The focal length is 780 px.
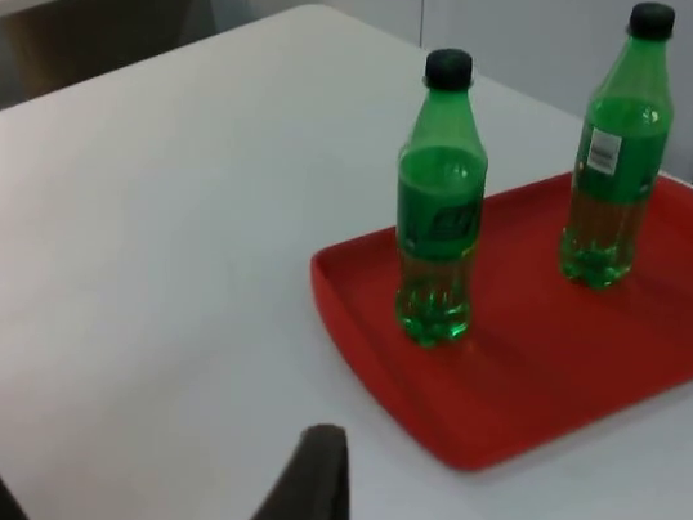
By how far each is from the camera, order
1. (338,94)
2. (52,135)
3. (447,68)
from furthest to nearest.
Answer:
(338,94)
(52,135)
(447,68)

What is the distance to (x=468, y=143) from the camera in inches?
20.54

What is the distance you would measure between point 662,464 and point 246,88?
2.158 ft

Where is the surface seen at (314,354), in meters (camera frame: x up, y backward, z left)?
(-0.076, -0.626, 0.025)

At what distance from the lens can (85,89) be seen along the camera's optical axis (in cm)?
98.1

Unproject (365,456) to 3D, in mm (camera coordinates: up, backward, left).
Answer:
(-137, -548, -13)

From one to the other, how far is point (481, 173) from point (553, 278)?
192mm

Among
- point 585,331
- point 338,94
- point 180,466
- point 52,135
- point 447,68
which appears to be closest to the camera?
point 447,68

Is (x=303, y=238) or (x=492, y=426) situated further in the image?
(x=303, y=238)

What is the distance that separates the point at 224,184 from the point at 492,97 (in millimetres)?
350

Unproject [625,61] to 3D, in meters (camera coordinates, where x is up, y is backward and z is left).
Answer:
(0.142, -0.559, -0.198)

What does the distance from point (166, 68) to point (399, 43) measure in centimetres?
31.1

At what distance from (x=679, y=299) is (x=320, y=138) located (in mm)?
417

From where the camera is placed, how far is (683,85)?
0.786m

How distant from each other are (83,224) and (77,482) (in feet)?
0.989

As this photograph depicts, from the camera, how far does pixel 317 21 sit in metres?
1.128

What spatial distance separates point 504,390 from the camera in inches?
23.11

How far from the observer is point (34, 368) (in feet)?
2.048

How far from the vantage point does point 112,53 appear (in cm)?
169.5

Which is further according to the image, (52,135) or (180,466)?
(52,135)

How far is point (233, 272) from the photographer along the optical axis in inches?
27.81

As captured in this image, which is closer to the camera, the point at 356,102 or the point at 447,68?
the point at 447,68

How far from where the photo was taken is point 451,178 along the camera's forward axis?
52.5 cm
